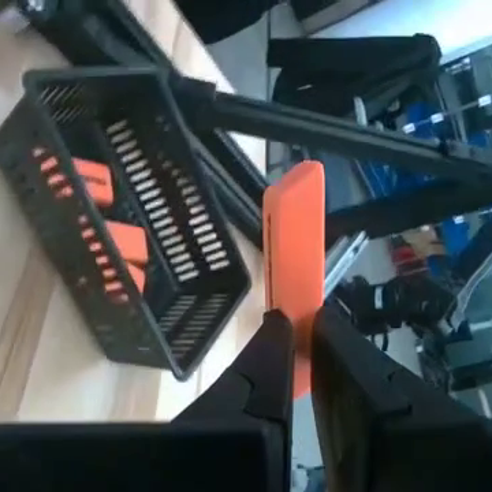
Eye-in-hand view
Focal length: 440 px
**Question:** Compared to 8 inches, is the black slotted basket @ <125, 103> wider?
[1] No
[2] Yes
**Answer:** [1]

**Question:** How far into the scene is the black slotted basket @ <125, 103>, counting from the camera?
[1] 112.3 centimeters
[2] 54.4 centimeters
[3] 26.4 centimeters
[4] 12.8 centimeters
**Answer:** [3]

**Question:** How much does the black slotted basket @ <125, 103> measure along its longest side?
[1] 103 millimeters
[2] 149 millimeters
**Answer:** [2]

